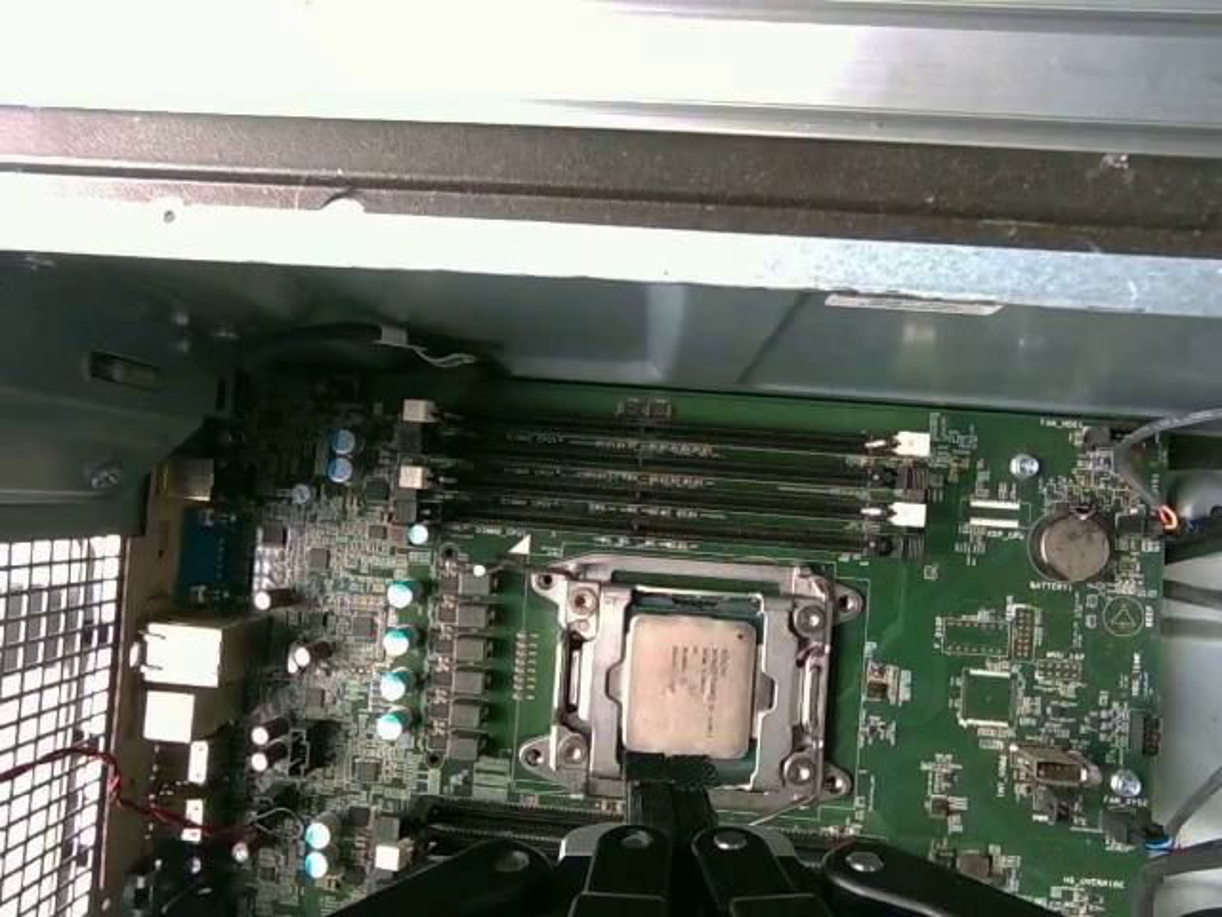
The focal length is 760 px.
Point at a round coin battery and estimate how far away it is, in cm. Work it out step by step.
Pixel: (1070, 547)
Opposite edges: (1030, 545), (1112, 545)
Apparent size = 1112 - 1030 = 82 px
Real size ≈ 2.3 cm
Distance = focal length * real size / apparent size = 760 * 2.3 / 82 = 21.3 cm
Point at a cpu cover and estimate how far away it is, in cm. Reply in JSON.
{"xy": [575, 669], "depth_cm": 23.5}
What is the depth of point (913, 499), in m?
0.222
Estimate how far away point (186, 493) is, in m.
0.223
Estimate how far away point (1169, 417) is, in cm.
20.6
